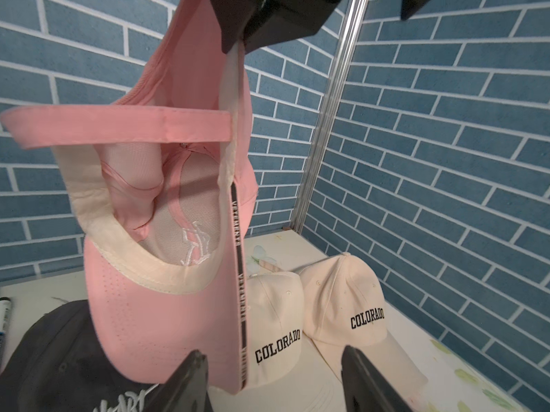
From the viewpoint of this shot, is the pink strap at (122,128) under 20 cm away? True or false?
true

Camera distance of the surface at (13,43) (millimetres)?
Roughly 293 mm from the viewpoint.

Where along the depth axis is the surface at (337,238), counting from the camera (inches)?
27.4 in or so.

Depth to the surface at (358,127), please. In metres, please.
I'd estimate 0.628 m.

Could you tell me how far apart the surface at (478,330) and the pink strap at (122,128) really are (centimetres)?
About 65.3 cm apart.

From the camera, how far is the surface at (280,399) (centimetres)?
It's 28.7 cm away.

